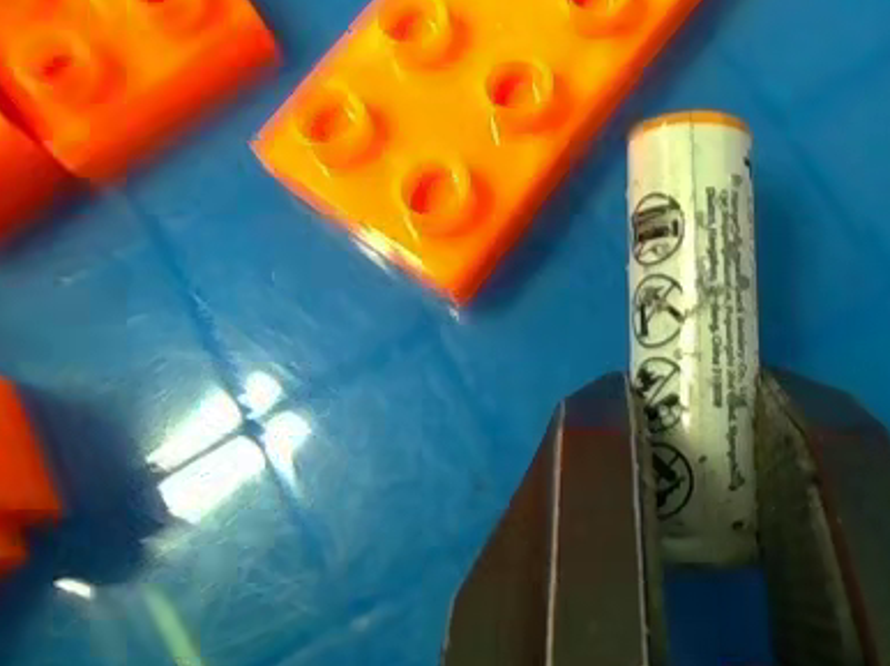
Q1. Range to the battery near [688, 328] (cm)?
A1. 9.5 cm

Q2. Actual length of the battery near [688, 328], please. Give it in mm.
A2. 49 mm

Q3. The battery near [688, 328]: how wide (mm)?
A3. 13 mm

